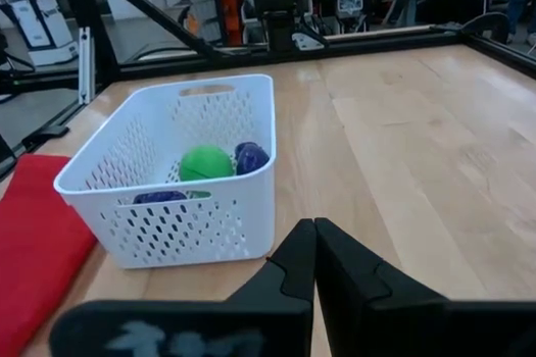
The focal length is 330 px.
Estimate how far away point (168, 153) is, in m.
0.362
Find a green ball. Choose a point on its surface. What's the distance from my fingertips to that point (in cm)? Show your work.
Where the fingertips would meet: pixel (313, 230), depth ~ 10.9 cm
Green ball: pixel (207, 164), depth ~ 29.7 cm
Forward = object depth - fingertip depth = 29.7 - 10.9 = 18.8 cm
Right of the fingertips ~ -7.6 cm
Down from the fingertips ~ -2.7 cm
Distance = sqrt(forward**2 + right**2 + down**2) = sqrt(18.8**2 + (-7.6)**2 + (-2.7)**2) = 20.5 cm
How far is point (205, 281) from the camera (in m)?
0.242
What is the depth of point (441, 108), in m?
0.422
